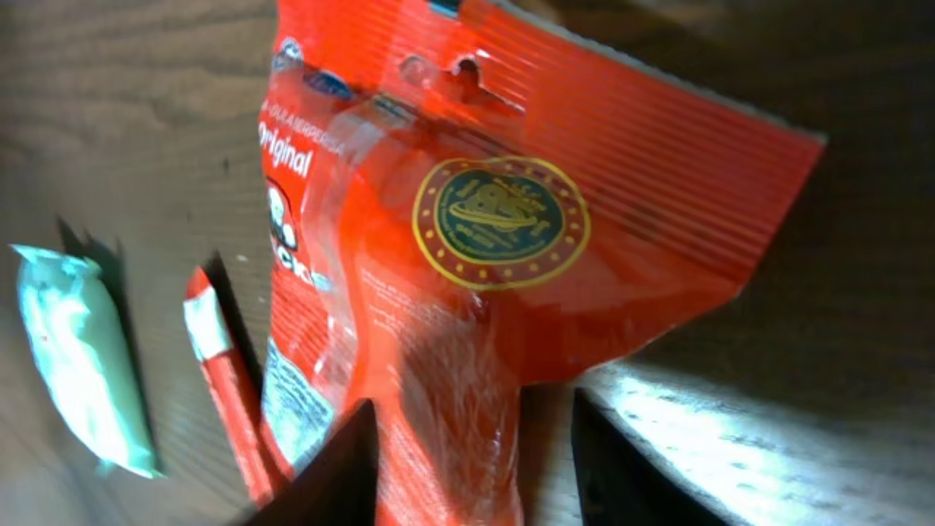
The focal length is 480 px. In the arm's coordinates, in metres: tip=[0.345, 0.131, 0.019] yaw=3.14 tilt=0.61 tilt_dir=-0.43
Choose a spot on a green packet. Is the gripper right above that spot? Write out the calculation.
Green packet: pixel (66, 304)
Spot straight below the gripper: (462, 435)
Offset right in the image: about -0.237 m
Offset up in the image: about -0.012 m (as if seen from straight overhead; perspective puts the point's pixel above the landing spot)
Image right, in the arm's axes = (cos(yaw), sin(yaw)) = (cos(3.14), sin(3.14)) = (-1.000, 0.002)
Image up, in the arm's axes = (-sin(yaw), cos(yaw)) = (-0.002, -1.000)
Move = offset right * image right + offset up * image up = -0.237 * (-1.000, 0.002) + (-0.012) * (-0.002, -1.000) = (0.237, 0.012) m
New position = tip + move = (0.345, 0.131) + (0.237, 0.012) = (0.582, 0.143) m
Distance to move = sqrt(0.237^2 + 0.012^2) = 0.237 m
Lined up (within 0.02 m)? 0.237 >= 0.02, so no
